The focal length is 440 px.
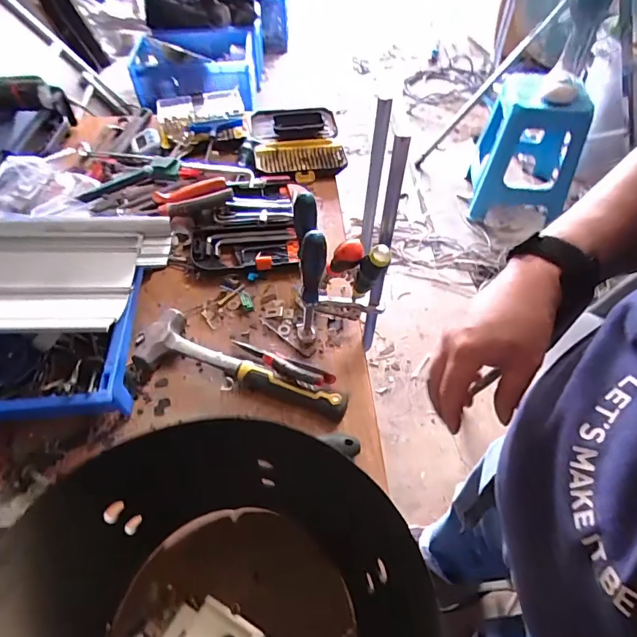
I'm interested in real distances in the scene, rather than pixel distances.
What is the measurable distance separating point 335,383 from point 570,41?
1.46 metres

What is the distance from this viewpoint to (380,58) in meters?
2.25

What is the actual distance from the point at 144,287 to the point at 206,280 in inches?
3.74

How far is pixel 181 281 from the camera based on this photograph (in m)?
0.72

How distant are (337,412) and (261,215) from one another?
37.4 cm

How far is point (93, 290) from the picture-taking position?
0.56 meters

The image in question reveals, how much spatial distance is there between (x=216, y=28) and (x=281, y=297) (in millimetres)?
1868

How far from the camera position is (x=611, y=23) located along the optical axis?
1481 millimetres

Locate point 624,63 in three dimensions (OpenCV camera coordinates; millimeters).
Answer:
(959, -799, 1394)

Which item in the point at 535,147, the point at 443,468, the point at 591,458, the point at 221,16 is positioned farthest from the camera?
the point at 221,16

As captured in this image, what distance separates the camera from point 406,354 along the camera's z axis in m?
1.36

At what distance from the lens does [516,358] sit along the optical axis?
34.2 cm

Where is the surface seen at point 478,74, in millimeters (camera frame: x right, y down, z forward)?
(737, -1123, 2043)

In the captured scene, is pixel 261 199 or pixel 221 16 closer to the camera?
pixel 261 199

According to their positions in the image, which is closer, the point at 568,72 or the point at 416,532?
the point at 416,532

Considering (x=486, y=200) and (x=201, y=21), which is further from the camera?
(x=201, y=21)

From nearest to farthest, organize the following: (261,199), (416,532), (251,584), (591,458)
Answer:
1. (591,458)
2. (251,584)
3. (261,199)
4. (416,532)

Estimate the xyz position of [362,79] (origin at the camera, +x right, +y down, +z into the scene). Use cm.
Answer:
(22.2, -119.6, 222.7)

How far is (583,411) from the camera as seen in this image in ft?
0.92

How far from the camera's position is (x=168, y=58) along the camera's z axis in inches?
72.35

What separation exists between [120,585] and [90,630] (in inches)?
1.67

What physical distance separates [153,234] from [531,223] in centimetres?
144.2

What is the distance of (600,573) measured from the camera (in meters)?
0.24
